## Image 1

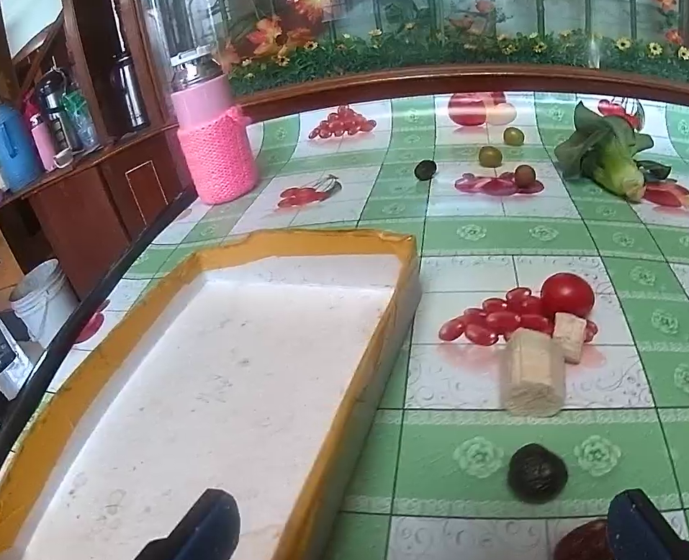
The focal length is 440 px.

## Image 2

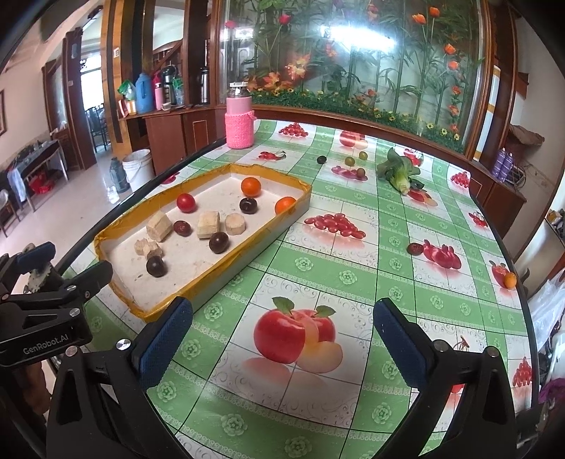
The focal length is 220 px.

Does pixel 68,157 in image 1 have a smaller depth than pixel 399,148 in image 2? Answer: no
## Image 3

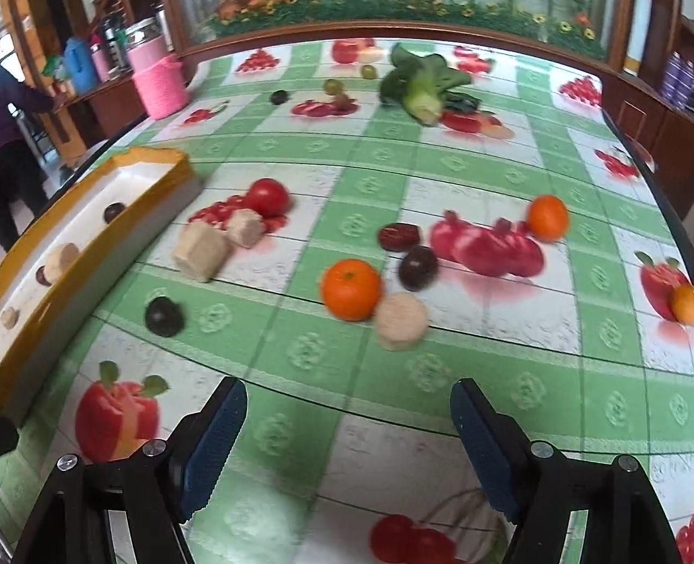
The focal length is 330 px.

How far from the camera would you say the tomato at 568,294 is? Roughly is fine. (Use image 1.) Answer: 0.23 meters
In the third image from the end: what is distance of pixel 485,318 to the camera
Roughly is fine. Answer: 0.26 meters
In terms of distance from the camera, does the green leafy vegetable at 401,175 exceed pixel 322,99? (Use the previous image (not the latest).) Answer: no
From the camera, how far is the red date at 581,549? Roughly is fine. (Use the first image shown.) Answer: 0.12 meters
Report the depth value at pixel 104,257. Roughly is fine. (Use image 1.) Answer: 1.48 meters
